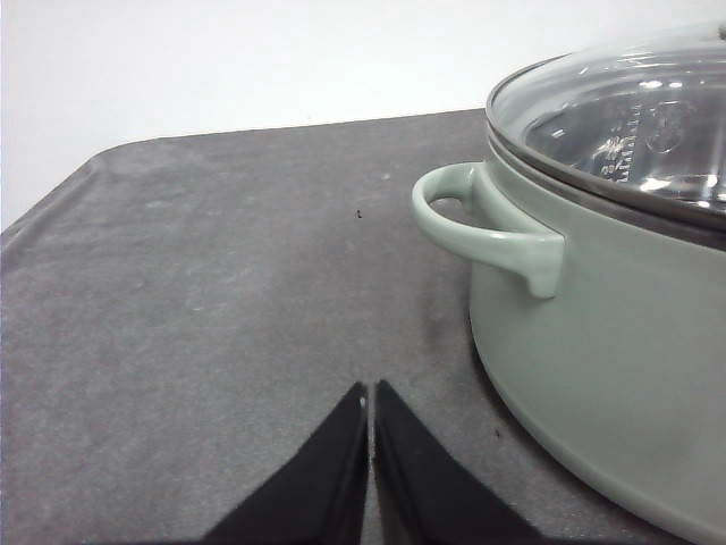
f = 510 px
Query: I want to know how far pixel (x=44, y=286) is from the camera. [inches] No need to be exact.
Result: 16 inches.
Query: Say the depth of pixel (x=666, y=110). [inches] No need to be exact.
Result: 12 inches.
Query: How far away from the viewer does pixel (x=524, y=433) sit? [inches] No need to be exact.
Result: 10 inches.
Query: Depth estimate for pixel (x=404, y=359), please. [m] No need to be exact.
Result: 0.31 metres.
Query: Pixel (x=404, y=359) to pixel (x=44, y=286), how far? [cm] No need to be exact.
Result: 30 centimetres.
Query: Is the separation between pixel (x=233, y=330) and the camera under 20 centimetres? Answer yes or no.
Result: No.
